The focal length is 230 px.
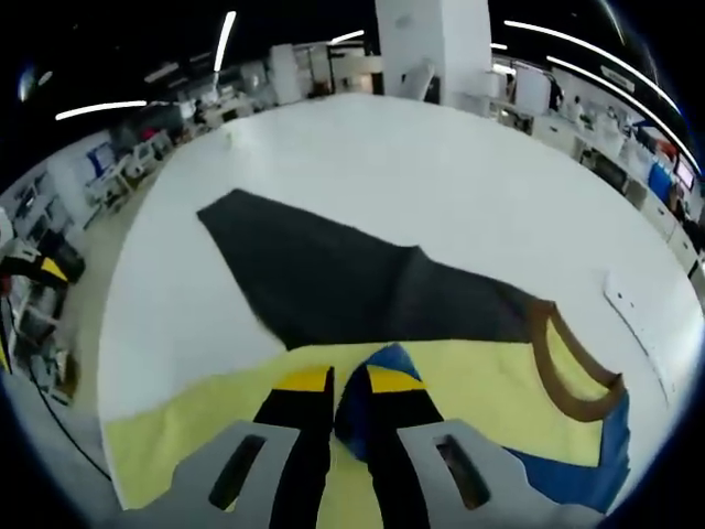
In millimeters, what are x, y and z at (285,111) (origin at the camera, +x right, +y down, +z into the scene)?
(-319, -781, 973)

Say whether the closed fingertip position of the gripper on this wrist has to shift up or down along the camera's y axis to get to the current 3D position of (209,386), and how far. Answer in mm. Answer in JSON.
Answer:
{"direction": "down", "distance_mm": 37}

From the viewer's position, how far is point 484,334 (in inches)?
5.87

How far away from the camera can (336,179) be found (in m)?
0.339

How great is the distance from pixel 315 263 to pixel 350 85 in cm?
575.5

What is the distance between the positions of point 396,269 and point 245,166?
42.5 cm

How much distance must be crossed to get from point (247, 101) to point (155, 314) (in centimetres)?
555.5

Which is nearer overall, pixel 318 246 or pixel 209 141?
pixel 318 246

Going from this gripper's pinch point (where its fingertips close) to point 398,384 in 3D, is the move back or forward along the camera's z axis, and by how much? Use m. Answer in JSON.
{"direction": "back", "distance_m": 0.037}

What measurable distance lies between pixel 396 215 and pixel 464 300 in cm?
13.0

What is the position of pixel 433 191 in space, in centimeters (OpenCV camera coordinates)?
(11.6, -10.1, 29.4)

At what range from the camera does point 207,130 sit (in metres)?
3.982

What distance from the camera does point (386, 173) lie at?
338 millimetres

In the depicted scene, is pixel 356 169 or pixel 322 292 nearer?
pixel 322 292

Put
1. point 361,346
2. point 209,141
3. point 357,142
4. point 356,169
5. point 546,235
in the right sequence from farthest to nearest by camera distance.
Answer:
point 209,141 > point 357,142 > point 356,169 > point 546,235 > point 361,346

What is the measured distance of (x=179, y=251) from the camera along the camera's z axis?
10.41 inches

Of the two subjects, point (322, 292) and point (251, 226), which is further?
point (251, 226)

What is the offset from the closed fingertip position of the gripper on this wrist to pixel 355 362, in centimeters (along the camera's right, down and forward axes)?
(-0.7, 1.0, 2.2)

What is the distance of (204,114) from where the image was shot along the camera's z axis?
3711mm

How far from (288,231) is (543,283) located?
0.920 feet

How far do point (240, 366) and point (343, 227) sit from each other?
17.2 cm

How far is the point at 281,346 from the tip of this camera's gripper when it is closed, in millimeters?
74

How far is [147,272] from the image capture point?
0.801ft

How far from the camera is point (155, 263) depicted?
25.4 cm

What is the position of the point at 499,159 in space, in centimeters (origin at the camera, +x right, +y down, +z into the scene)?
(31.4, -22.1, 37.6)

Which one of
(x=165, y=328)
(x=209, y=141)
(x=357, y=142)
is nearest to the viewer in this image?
(x=165, y=328)

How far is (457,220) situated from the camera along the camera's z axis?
246 mm
